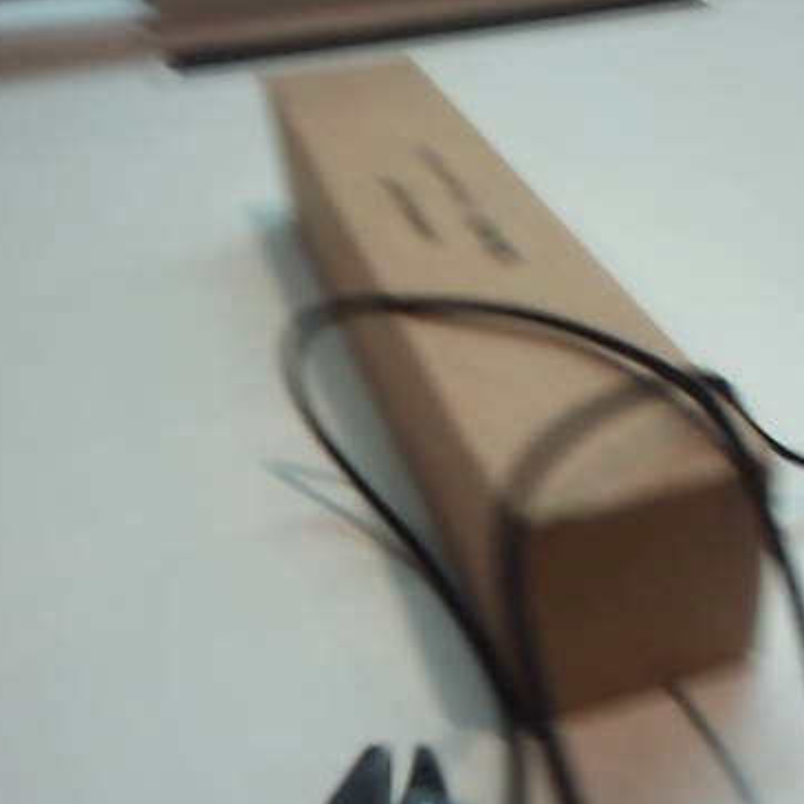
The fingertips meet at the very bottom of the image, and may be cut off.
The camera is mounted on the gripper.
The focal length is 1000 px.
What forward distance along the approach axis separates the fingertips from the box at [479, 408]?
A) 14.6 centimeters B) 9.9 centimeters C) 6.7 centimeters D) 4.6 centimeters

A

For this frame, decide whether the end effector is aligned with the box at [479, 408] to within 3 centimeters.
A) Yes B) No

B

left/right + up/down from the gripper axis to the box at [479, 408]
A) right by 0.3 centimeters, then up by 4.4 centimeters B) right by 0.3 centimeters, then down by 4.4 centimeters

B

